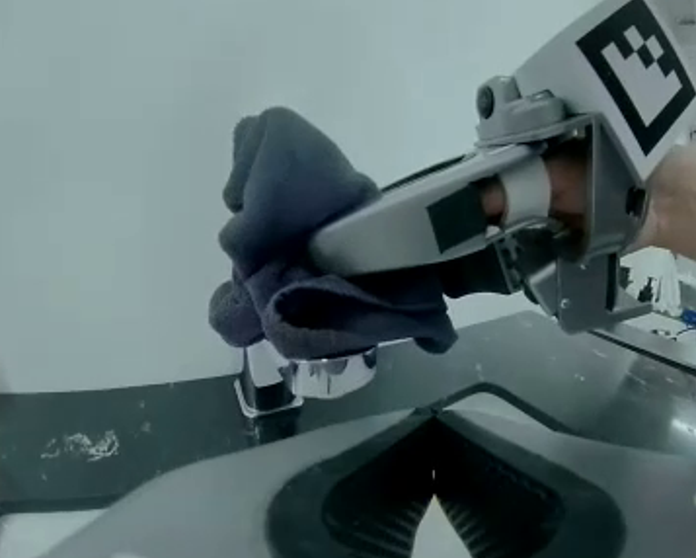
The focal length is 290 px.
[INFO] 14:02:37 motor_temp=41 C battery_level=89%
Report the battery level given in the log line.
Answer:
The battery level is 89%.
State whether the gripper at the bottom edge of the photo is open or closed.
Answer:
Mostly closed
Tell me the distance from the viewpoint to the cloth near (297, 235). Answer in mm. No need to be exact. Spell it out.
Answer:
one hundred twenty millimetres
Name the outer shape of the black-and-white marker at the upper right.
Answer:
Square
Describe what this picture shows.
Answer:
A hand-worn gripper device with a black-and-white marker holds a dark cloth over a shiny metal fixture on a dark counter, with another gripper's fingers at the bottom of the view.
